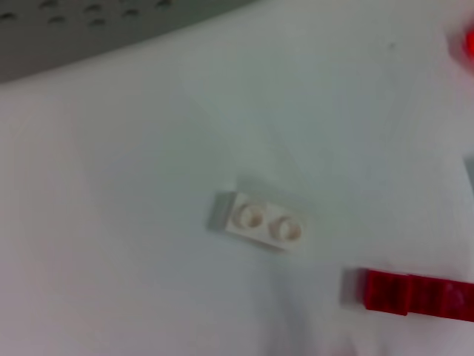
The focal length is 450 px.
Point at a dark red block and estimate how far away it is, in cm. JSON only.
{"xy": [387, 289], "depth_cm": 18.5}
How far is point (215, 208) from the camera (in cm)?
17.7
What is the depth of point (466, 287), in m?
0.19
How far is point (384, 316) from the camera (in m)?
0.19
